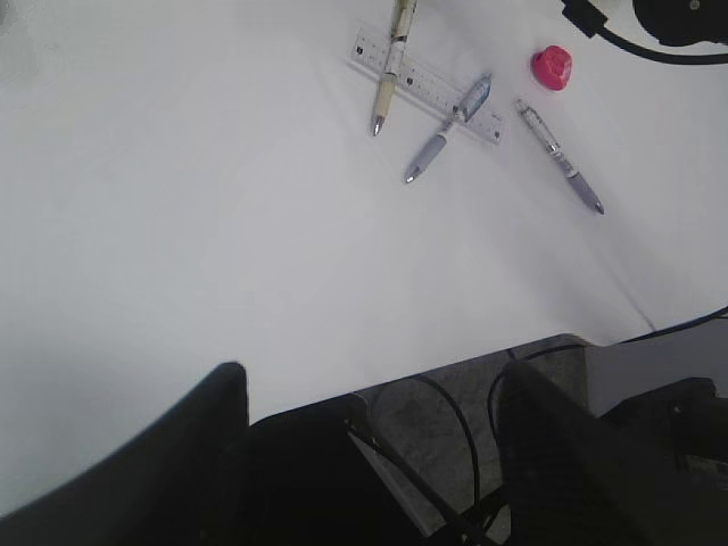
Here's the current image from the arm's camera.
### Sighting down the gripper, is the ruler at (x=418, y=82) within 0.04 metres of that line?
No

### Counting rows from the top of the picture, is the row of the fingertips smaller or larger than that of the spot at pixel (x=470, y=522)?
Smaller

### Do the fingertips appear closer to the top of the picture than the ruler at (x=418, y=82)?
No

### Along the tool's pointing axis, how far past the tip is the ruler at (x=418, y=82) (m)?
0.417 metres

